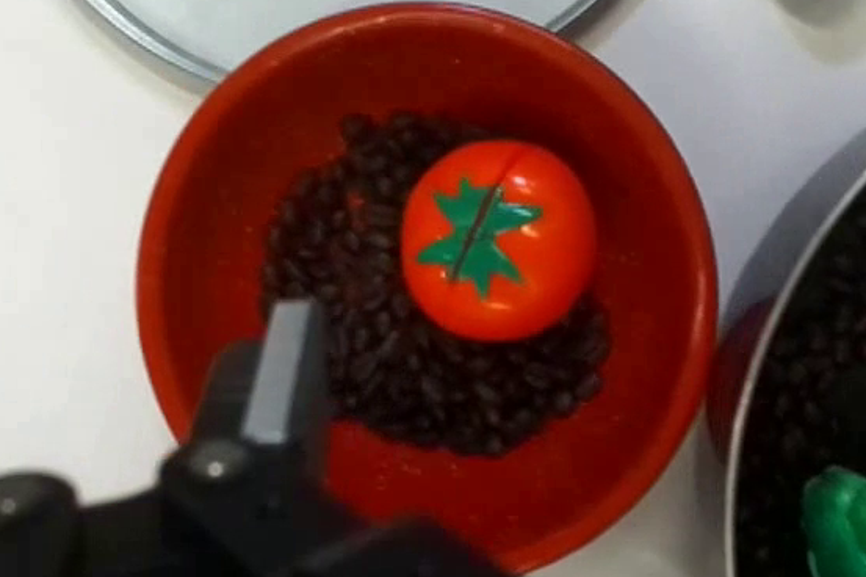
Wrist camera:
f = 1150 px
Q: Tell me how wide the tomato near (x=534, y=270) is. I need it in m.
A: 0.057
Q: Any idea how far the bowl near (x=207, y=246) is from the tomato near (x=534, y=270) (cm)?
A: 10.3
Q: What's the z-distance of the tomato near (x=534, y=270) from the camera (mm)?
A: 322
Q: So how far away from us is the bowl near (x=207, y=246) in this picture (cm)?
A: 35.4
